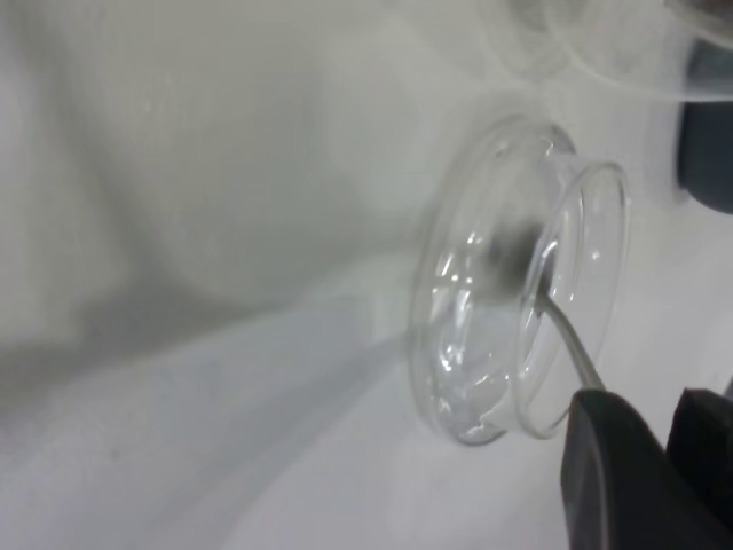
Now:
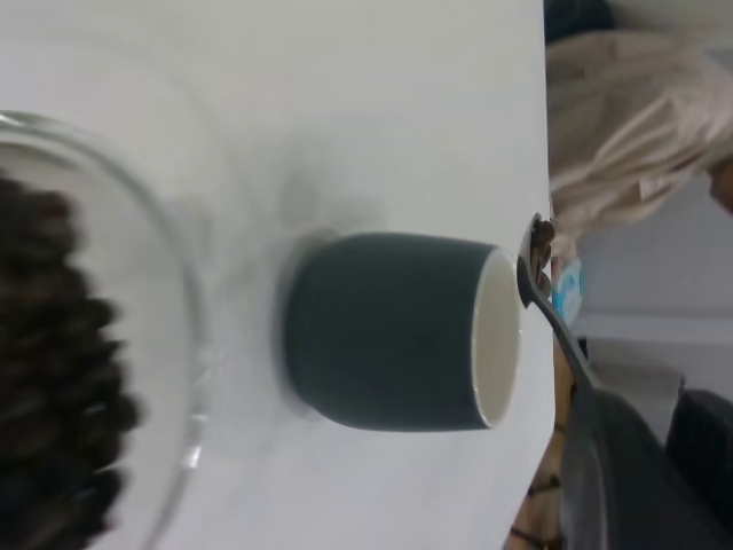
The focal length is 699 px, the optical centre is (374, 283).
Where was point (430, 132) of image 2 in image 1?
out of view
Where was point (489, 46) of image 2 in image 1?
out of view
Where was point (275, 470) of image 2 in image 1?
[649, 226]
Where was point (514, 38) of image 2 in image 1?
out of view
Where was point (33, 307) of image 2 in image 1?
out of view
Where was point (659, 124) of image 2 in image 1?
out of view
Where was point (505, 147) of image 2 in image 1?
out of view
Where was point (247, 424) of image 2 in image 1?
[652, 169]
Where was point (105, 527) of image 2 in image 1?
out of view
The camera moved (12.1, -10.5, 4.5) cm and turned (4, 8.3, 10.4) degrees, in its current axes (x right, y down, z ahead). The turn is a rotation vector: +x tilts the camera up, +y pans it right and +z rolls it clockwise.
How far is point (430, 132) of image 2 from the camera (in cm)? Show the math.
Match in image 1: out of view, so can't triangulate
Estimated depth ≈ 47.2 cm
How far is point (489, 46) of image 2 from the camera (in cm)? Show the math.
Match in image 1: out of view, so can't triangulate
Estimated depth ≈ 59.0 cm
